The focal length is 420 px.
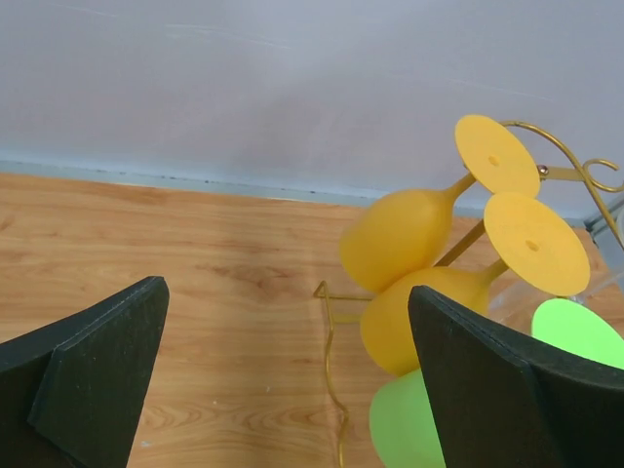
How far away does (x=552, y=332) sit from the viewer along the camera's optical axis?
0.227 meters

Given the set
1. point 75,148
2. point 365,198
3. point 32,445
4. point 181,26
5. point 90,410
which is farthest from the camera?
point 365,198

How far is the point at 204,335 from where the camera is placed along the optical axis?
50.7cm

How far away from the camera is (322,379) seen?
1.719 ft

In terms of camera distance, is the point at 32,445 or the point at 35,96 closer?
the point at 32,445

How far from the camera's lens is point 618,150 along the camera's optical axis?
74.0 centimetres

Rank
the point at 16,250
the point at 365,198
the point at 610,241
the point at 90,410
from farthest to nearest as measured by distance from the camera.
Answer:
the point at 610,241, the point at 365,198, the point at 16,250, the point at 90,410

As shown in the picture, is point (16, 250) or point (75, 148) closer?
point (16, 250)

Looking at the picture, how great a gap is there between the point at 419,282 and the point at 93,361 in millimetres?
281

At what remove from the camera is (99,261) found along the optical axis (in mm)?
518

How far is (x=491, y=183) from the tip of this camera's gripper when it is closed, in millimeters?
195

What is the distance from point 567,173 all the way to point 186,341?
0.423 m

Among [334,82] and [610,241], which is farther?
[610,241]

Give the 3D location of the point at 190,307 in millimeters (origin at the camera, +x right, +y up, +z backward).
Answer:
(-154, -93, -522)

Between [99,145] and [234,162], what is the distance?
0.192 metres

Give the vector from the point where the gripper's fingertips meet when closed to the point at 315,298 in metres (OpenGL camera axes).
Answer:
(0.013, -0.070, -0.438)

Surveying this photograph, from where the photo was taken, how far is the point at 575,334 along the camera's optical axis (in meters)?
0.232

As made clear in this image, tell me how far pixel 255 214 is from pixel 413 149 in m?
0.268

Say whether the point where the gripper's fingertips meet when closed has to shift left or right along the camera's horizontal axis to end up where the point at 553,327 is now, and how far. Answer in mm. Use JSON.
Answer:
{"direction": "right", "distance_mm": 138}

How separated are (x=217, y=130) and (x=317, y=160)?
0.163 metres

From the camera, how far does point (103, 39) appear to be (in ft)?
1.487

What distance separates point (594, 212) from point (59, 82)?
3.234 feet

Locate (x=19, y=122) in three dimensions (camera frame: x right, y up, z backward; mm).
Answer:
(-381, 146, -523)

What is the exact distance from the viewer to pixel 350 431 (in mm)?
499

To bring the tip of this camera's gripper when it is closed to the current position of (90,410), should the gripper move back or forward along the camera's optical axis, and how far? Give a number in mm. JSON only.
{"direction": "back", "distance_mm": 57}

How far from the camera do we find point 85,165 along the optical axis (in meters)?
0.598

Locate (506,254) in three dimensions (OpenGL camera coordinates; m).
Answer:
(0.113, -0.012, -0.250)
